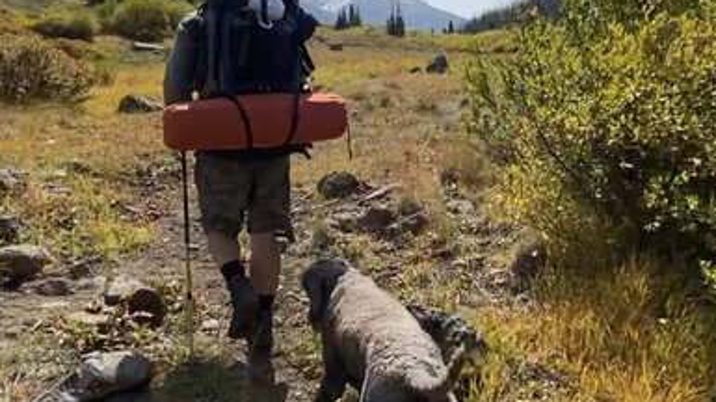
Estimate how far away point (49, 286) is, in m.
5.520
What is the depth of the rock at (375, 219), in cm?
684.8
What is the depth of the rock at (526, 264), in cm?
539.1
